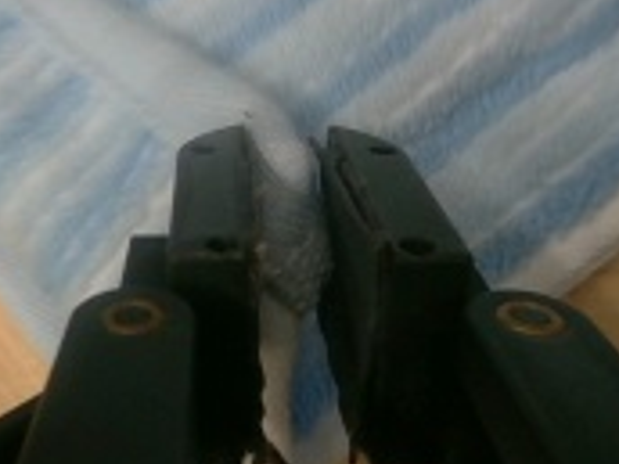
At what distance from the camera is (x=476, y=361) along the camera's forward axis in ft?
0.239

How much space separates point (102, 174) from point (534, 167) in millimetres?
74

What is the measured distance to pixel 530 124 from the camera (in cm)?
13.9

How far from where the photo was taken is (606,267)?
0.137 meters

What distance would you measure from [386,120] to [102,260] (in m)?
0.053

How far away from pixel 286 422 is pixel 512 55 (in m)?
0.075

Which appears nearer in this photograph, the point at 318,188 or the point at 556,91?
the point at 318,188

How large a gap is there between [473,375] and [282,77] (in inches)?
2.93

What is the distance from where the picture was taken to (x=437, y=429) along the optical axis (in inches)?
3.30

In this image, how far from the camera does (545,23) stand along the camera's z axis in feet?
0.458

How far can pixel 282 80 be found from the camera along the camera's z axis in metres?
0.133

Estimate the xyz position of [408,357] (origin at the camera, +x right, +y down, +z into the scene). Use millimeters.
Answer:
(9, 12, 81)

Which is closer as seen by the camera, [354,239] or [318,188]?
[354,239]

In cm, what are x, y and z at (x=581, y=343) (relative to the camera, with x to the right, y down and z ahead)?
(2.3, 0.9, 7.2)

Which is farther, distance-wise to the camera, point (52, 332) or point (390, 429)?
point (52, 332)

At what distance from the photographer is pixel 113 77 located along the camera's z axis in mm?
139

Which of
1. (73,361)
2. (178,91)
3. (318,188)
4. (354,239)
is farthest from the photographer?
(178,91)

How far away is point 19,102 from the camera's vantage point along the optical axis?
14.3cm

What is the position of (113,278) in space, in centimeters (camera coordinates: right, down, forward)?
(-3.3, 0.8, 12.9)

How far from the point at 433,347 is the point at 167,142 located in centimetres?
6.8

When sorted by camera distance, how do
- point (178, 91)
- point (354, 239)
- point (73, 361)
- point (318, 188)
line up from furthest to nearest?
point (178, 91) > point (318, 188) > point (354, 239) > point (73, 361)

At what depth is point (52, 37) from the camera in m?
0.146

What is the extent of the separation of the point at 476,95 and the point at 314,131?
0.031 meters
